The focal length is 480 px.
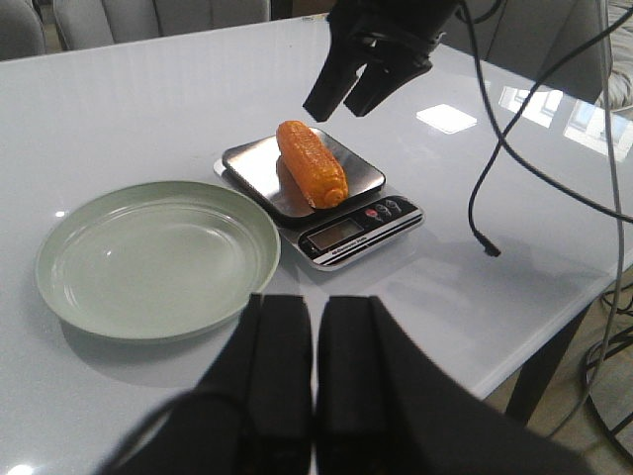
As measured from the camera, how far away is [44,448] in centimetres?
30.9

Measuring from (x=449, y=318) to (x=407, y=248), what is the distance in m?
0.090

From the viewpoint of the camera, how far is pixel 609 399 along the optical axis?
131.7 centimetres

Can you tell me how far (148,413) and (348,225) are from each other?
23.6 cm

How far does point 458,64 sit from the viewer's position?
0.916m

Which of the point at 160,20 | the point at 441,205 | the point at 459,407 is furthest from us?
the point at 160,20

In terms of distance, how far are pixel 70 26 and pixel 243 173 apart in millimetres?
706

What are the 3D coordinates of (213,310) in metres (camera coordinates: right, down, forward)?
(-0.085, 0.077, 0.395)

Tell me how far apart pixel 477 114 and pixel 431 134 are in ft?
0.369

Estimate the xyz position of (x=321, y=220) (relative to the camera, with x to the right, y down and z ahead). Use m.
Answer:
(0.005, 0.005, 0.470)

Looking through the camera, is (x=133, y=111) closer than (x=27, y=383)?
No

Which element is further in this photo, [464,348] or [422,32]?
[464,348]

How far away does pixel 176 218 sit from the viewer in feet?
1.577

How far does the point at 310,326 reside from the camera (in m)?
0.101

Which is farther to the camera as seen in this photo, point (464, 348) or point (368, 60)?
point (464, 348)

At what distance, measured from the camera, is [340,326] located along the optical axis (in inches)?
3.96

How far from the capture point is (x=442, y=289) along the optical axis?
449 mm

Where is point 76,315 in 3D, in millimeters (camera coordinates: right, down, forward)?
(-184, 76, 374)

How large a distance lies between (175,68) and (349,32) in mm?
542

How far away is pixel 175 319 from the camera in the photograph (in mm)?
385

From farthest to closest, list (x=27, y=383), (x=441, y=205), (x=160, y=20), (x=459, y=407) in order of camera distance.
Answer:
(x=160, y=20) > (x=441, y=205) > (x=27, y=383) > (x=459, y=407)

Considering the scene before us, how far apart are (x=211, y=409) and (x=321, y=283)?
371mm

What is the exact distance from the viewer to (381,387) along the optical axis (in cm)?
8.4
